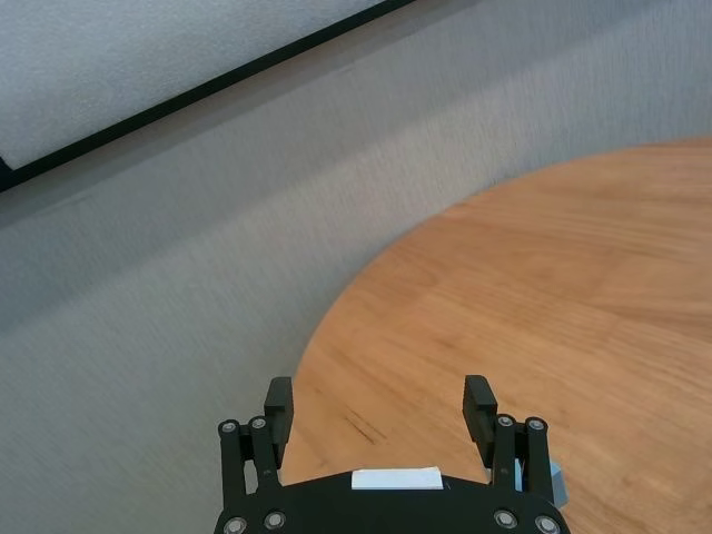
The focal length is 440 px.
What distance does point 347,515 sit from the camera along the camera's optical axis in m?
0.097

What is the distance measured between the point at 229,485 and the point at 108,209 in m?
0.392

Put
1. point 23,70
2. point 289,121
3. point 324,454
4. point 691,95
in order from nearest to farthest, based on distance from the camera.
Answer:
point 324,454, point 23,70, point 289,121, point 691,95

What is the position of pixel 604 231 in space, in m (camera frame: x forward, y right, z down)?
(0.411, 0.241, -0.038)

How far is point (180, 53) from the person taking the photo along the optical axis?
38.7cm

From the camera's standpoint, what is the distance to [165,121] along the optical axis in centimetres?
42.2

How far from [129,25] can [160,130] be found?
91 millimetres

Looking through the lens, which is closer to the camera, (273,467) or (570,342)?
(273,467)

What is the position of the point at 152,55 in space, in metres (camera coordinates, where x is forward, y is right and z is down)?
(0.380, -0.174, -0.190)

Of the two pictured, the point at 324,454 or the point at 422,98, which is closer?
the point at 324,454

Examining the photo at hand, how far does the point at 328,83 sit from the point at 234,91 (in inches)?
3.92

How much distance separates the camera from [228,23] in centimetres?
39.2

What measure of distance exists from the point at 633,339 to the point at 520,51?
385 millimetres

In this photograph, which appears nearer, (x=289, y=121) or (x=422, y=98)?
(x=289, y=121)

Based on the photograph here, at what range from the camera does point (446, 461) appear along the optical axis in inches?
11.12

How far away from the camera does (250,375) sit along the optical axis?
564 millimetres

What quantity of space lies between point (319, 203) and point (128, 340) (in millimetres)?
268

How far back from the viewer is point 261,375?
56.9 centimetres

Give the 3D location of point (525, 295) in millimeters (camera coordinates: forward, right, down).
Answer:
(382, 153, 21)

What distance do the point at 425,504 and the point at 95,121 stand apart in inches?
16.43

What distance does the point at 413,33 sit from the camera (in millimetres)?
474

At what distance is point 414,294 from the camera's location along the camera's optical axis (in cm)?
44.6

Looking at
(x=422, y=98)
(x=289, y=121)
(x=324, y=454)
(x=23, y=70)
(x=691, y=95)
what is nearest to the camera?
(x=324, y=454)
